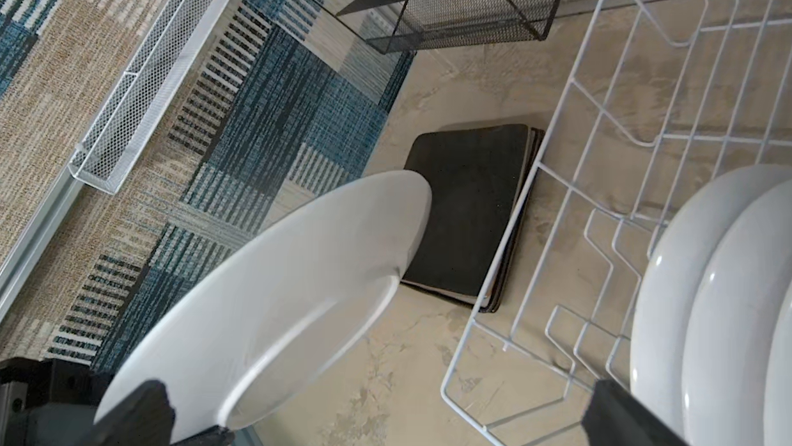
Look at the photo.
How far forward along the gripper's axis does the plate seen at (759, 253) sit relative to the gripper's fingertips, in cm? Use a full sentence. Answer: Counting only the direction the gripper points, the plate seen at (759, 253) is ahead of the jaw tips by 9.4 cm.
How should I move, left or right, to get my gripper in line with the plate seen at (759, 253)? Use a full sentence. Answer: The side of the gripper that the plate seen at (759, 253) is on is the right.
